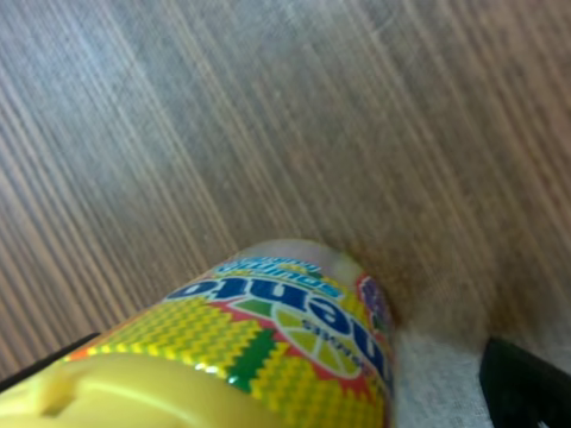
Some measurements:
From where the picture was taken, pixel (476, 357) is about 4.2 in away.
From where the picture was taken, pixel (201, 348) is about 2.4 in away.
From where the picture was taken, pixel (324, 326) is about 2.9 in away.
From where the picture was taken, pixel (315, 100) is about 4.3 in away.
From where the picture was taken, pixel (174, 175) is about 4.9 in away.
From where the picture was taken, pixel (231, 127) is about 4.6 in away.
